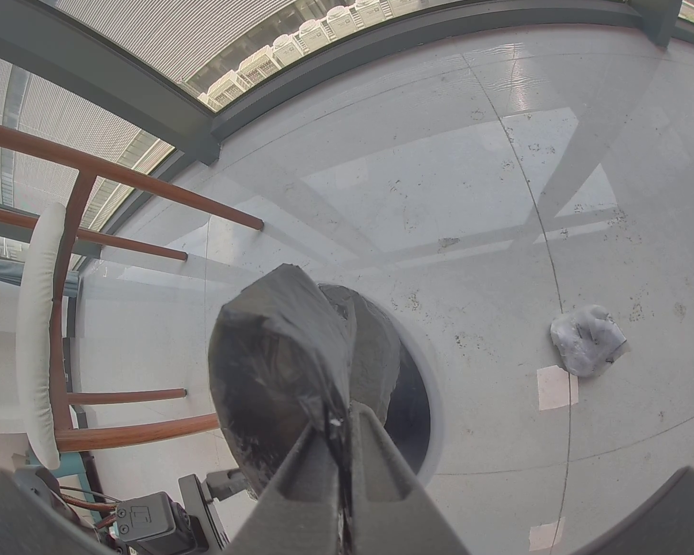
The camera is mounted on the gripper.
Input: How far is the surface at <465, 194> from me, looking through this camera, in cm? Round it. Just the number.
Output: 39
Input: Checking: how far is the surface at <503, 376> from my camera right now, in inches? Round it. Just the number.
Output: 13
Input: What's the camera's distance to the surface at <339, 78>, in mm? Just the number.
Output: 561
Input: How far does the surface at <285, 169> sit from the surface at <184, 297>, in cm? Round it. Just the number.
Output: 49
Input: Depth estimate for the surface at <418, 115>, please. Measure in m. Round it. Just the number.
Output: 0.45
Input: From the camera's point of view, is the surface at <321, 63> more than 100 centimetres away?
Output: no
